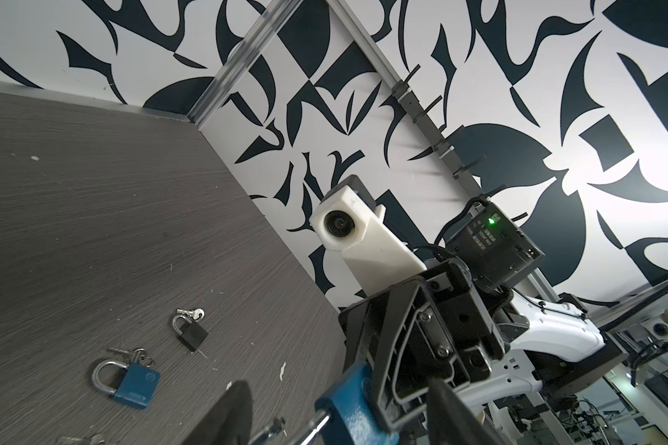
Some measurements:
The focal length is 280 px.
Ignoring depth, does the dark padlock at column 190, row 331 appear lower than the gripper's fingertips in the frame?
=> No.
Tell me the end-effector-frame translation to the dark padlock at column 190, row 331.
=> The TCP reaches the dark padlock at column 190, row 331 after a tool-frame translation of 20.2 cm left, 20.0 cm down and 24.0 cm forward.
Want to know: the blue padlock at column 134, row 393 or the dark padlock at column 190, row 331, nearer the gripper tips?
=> Looks like the blue padlock.
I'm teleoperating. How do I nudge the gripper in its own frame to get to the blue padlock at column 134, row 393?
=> It's 21.5 cm left, 18.8 cm down and 14.3 cm forward in the gripper's frame.
